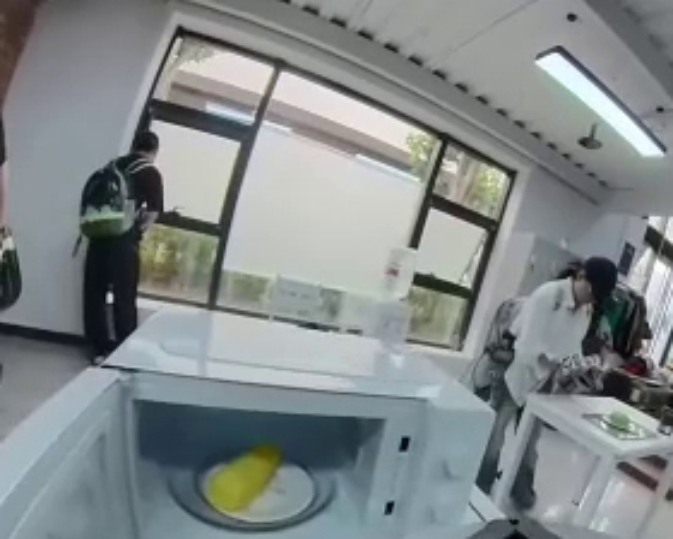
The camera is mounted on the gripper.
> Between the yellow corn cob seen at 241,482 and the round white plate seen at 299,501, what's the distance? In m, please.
0.09 meters.
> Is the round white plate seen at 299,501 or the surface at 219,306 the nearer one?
The round white plate seen at 299,501.
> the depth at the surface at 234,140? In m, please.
3.50 meters.
